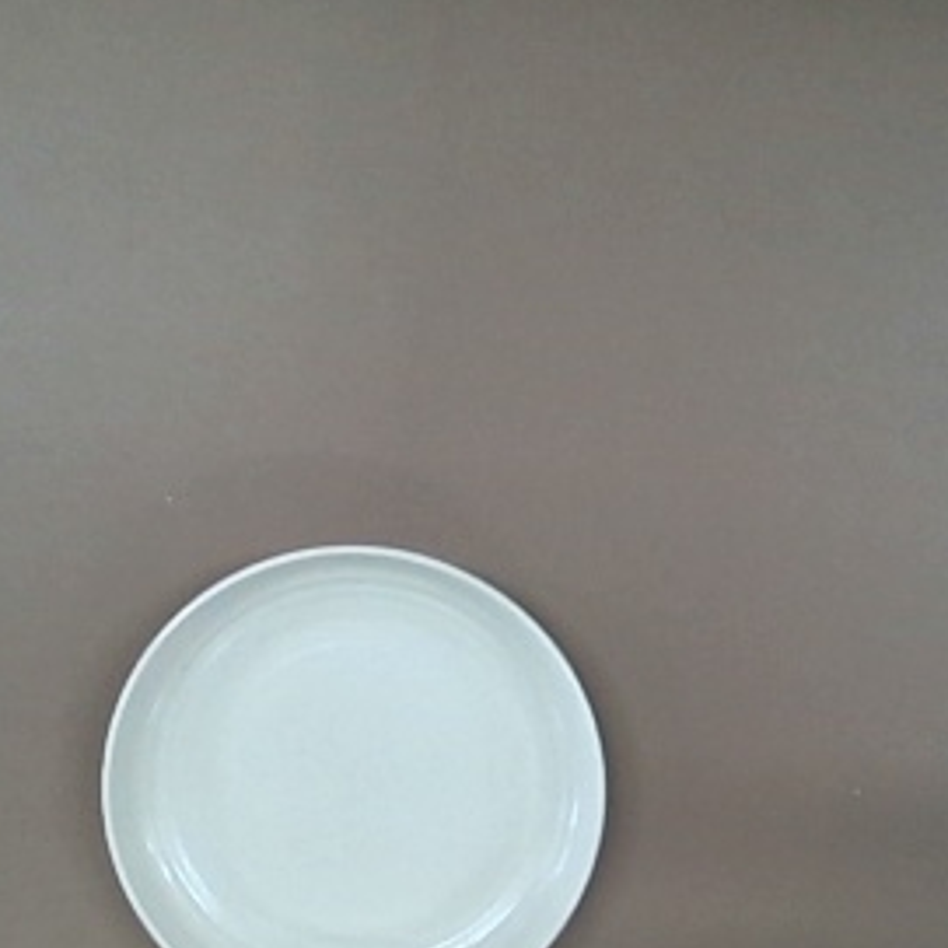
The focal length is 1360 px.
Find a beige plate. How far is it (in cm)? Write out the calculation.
Pixel: (355, 792)
Endpoints: (103, 792), (606, 792)
Size in the image = 606 - 103 = 503 px
True size ≈ 20.0 cm
Depth = focal length * true size / size in the image = 1360 * 20.0 / 503 = 54.1 cm
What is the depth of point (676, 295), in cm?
53.9
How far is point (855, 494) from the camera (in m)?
0.55
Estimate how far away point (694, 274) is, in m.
0.54
